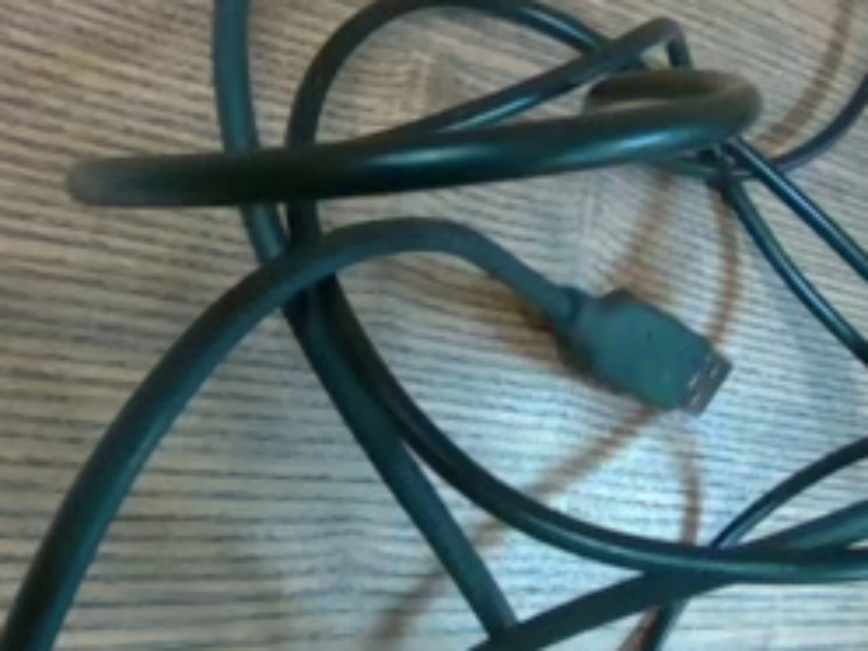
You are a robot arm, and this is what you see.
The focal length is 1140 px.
- I'd like the distance from the camera to the small plug at <652, 358>. No need to be exact. Don't use digits.
- Nineteen centimetres
- Verify: width of the small plug at <652, 358> > 2.7 centimetres? Answer yes or no.
- No
